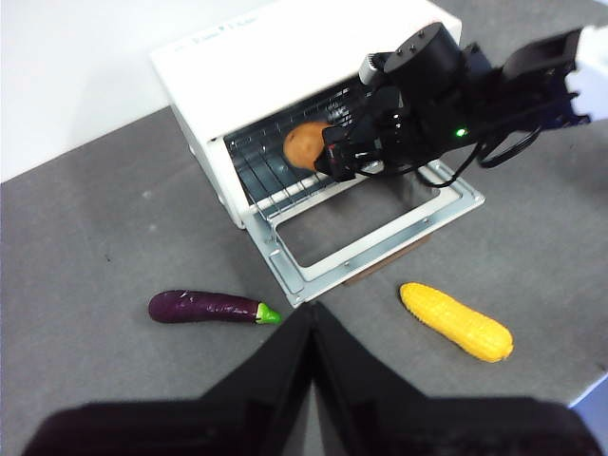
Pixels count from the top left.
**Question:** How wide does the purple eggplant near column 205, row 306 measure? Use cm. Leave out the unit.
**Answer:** 3.6

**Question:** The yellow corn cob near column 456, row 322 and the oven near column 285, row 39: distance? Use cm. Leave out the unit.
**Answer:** 40.4

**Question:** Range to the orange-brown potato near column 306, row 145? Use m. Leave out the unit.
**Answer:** 0.533

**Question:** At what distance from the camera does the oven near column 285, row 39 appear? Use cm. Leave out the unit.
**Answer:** 55.2

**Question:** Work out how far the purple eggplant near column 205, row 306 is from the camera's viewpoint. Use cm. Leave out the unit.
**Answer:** 54.0

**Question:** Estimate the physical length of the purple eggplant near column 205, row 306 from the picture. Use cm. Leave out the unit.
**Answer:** 16.0

